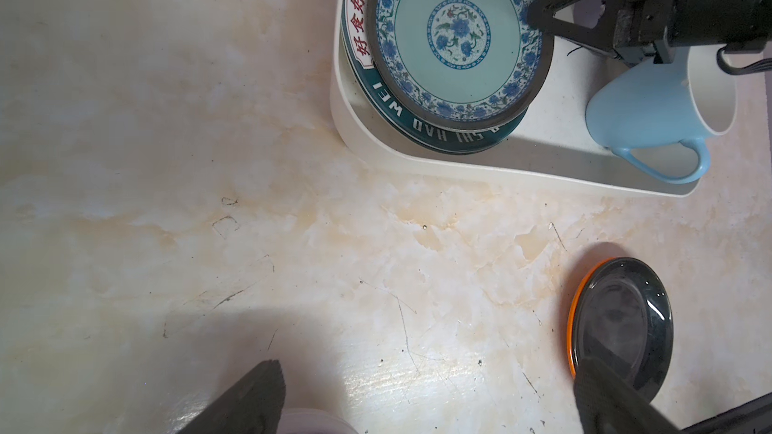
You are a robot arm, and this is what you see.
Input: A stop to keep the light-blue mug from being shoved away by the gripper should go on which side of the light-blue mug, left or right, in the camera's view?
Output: right
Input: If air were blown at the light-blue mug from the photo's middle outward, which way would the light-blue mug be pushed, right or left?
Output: right
